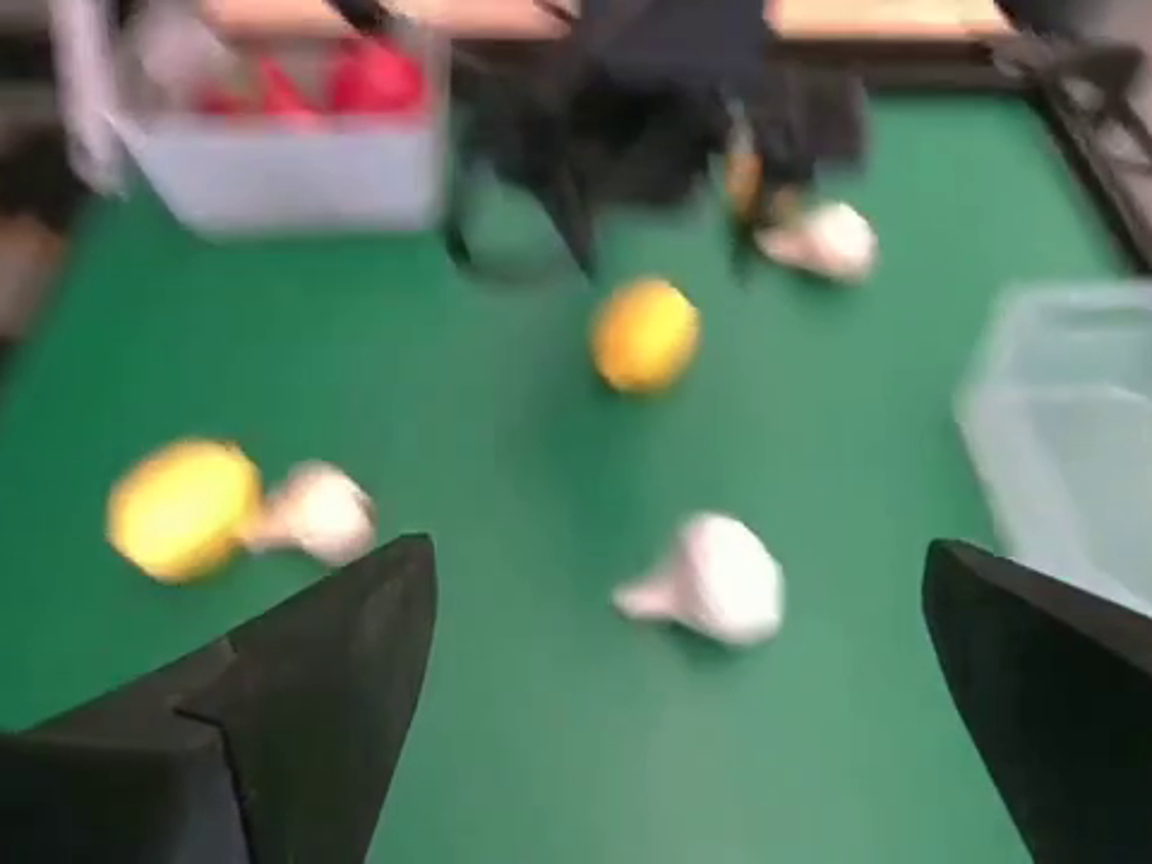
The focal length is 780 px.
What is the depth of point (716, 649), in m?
0.375
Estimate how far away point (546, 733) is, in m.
0.348
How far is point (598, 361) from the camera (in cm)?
44.7
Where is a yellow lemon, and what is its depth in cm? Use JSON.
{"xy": [186, 500], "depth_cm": 35.9}
